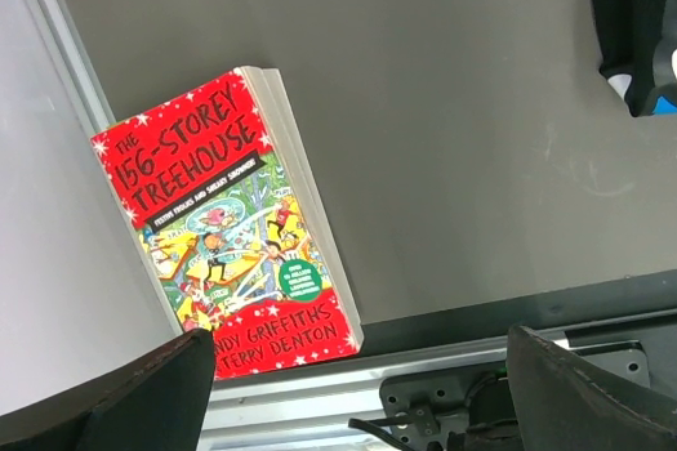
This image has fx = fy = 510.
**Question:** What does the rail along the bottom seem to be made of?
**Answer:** It seems to be made of silvery metal, probably aluminium.

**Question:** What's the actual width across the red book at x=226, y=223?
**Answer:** 5.2 inches

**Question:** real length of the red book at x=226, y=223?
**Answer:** 7.8 inches

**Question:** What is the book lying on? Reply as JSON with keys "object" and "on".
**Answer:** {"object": "book", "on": "grey surface"}

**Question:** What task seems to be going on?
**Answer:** The gripper seems to be positioned to pick up an item from the grey surface.

